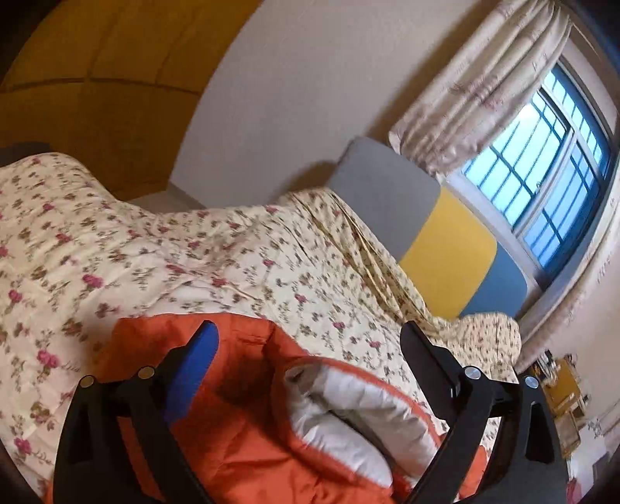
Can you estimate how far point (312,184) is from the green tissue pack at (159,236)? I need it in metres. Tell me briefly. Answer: There isn't a green tissue pack in this view.
Range to the flowered quilt at (193,252)? I need it in metres. Tell me briefly. Answer: It's 0.463 m away.
Is it the case that point (491,119) lies farther from the camera than point (347,102)? (Y/N) Answer: N
